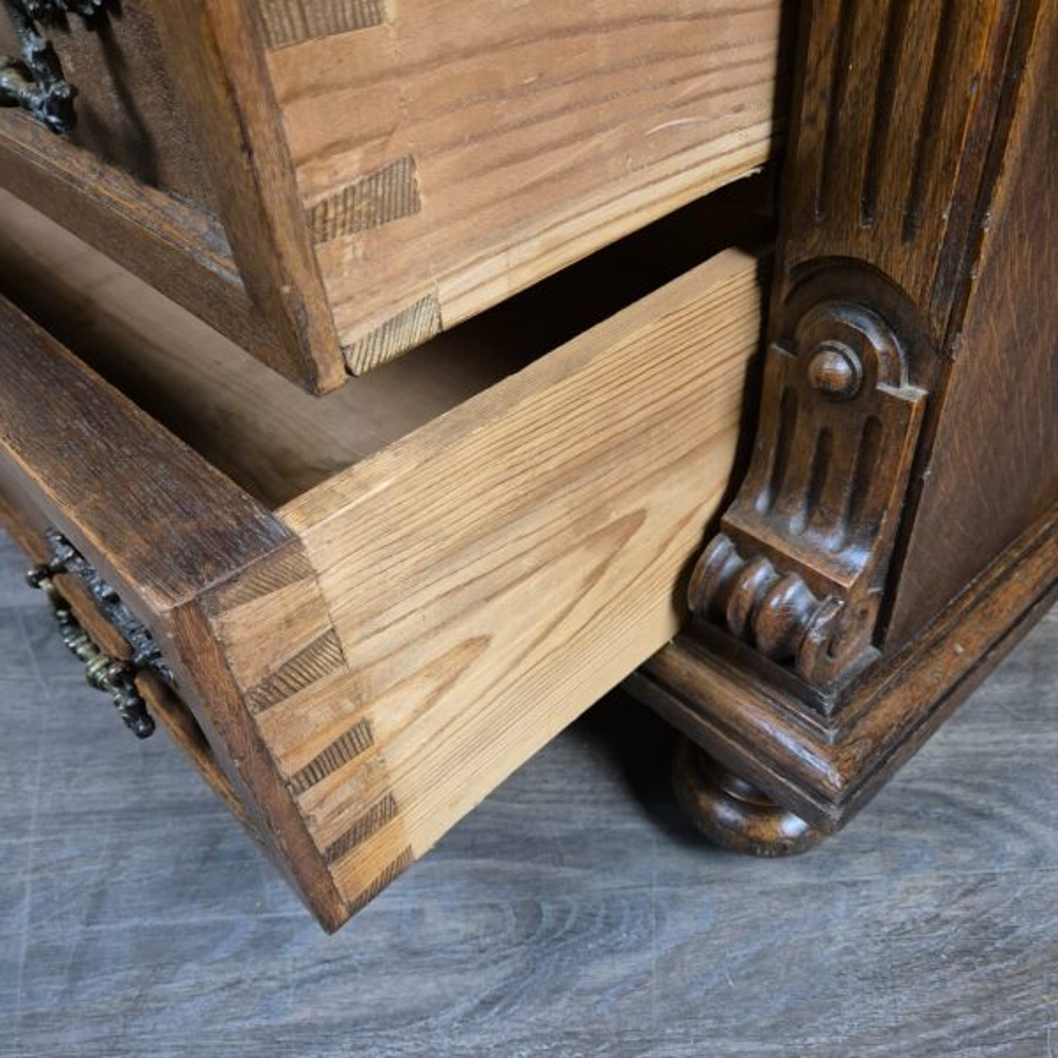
**Question:** Estimate the camera's range to the turned foot at pixel [736, 808].
**Answer:** 841 mm

